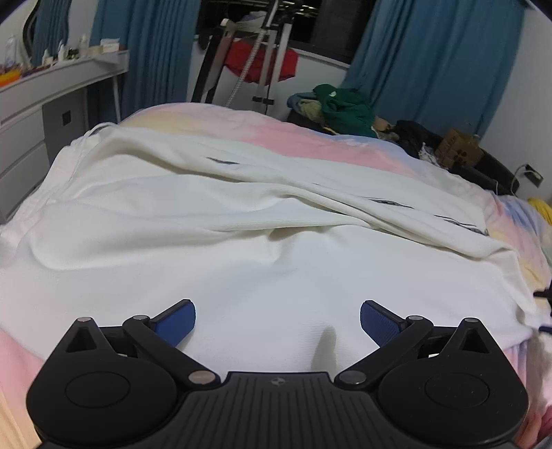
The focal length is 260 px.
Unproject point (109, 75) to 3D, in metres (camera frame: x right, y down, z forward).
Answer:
(-1.072, -1.019, 1.099)

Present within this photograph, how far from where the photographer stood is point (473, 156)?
59.70 inches

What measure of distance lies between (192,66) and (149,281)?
1.892 meters

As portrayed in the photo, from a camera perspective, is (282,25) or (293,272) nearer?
(293,272)

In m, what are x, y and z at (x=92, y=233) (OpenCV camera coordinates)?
(-0.155, -0.004, 0.172)

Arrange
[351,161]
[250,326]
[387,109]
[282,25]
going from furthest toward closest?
[387,109] → [282,25] → [351,161] → [250,326]

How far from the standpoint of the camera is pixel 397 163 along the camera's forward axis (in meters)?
0.615

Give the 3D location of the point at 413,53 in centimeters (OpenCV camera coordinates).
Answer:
(96.7, -133.7, 130.3)

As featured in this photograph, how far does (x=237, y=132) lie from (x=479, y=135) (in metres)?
2.365

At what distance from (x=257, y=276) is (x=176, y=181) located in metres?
0.149

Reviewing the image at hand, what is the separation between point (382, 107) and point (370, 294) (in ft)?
6.031

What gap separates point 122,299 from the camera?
17.3cm

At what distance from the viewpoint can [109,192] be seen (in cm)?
21.2

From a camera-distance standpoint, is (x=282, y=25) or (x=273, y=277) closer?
(x=273, y=277)

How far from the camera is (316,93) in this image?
1.416 metres

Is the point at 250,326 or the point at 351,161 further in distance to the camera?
the point at 351,161

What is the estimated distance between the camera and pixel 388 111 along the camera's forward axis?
165.0 centimetres

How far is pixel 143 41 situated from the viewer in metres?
1.210

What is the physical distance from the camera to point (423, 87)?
1.489m

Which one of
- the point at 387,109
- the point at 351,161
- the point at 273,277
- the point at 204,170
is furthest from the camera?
the point at 387,109

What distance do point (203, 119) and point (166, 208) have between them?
34.2 cm

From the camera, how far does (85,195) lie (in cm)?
23.4
